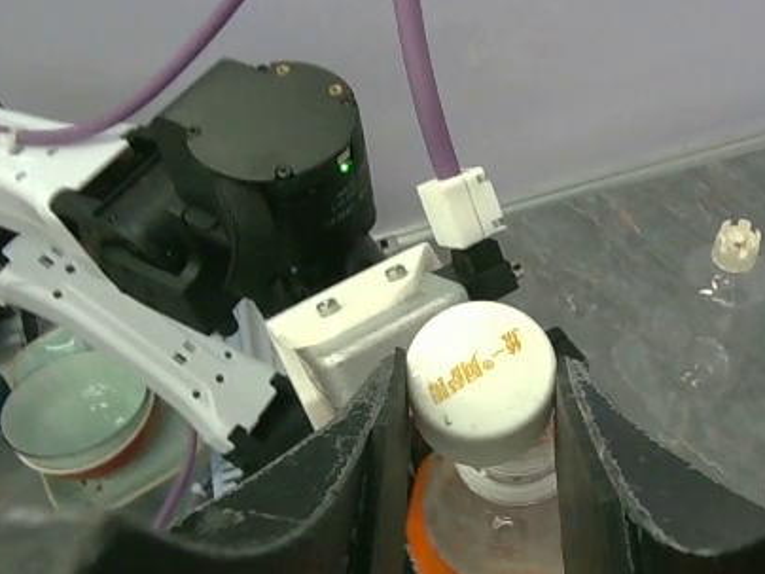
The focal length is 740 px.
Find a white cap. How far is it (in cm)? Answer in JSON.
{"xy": [483, 360], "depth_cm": 14.0}
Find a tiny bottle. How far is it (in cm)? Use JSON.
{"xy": [483, 527], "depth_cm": 18.1}
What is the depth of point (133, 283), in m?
0.313
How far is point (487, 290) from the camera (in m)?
0.199
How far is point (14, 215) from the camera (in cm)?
36.3
